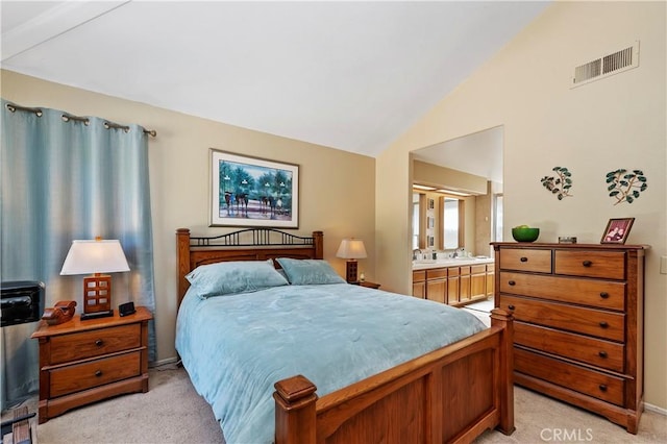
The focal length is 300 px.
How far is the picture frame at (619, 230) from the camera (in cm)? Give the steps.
Opposite edges: (600, 242), (634, 217)
True size ≈ 31.8 cm
Apparent size = √((634 − 600)² + (242 − 217)²) = 42 px
Distance from the camera = focal length × true size / apparent size = 300 × 31.8 / 42 = 227.1 cm
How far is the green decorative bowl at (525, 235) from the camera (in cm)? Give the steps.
Opposite edges: (511, 233), (539, 233)
True size ≈ 25.1 cm
Apparent size = 539 − 511 = 28 px
Distance from the camera = focal length × true size / apparent size = 300 × 25.1 / 28 = 268.9 cm
